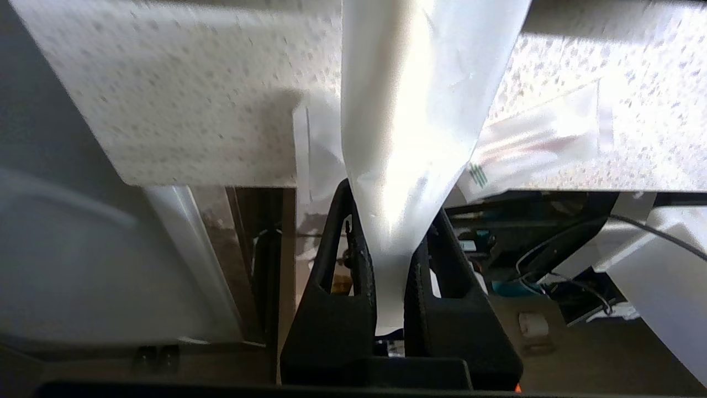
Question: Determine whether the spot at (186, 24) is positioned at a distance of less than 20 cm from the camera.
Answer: yes

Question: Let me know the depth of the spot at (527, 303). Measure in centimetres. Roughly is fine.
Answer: It's about 189 cm away.

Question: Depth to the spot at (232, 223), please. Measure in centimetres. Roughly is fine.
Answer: It's about 71 cm away.

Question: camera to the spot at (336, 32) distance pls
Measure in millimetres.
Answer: I'd estimate 159 mm.

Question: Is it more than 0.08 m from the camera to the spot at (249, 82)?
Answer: yes

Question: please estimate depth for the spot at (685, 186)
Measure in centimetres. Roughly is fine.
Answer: It's roughly 29 cm from the lens.

